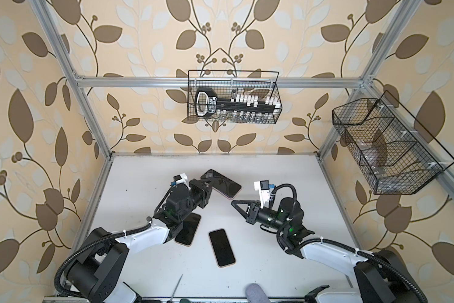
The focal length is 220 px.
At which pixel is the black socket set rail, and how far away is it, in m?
(207, 103), 0.851 m
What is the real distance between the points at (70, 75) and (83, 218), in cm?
61.7
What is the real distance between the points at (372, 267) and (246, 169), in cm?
78.5
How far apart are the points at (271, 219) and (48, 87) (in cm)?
90.1
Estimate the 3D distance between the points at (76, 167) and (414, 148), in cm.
122.8
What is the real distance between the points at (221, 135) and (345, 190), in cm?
65.2
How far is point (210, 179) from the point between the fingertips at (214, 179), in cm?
1.8
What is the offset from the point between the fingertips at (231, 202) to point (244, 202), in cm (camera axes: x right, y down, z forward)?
3.9, -0.3, -3.5
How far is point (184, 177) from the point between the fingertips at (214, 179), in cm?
10.9
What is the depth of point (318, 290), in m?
0.67
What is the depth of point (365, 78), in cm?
90.1
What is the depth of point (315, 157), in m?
1.22
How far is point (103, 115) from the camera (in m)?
1.08
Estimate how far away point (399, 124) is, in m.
0.73
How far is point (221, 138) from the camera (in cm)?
118.4
